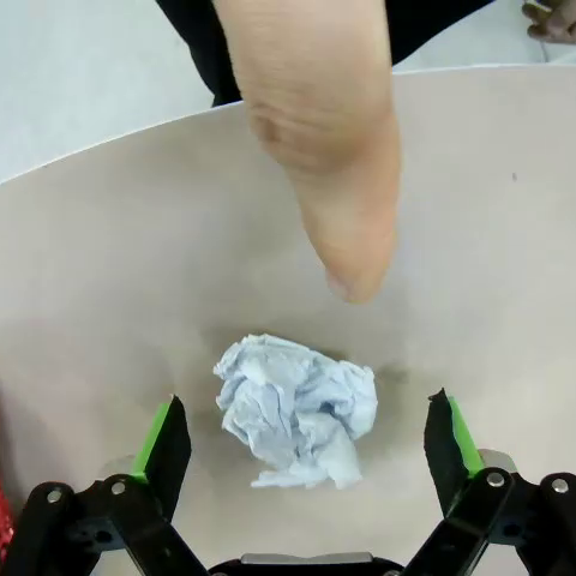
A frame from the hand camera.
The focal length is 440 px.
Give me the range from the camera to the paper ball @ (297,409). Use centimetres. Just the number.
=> 13.7
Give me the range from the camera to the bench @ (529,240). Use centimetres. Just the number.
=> 15.7
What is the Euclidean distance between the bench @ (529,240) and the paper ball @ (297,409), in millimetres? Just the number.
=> 115
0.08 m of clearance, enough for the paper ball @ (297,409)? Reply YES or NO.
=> YES.
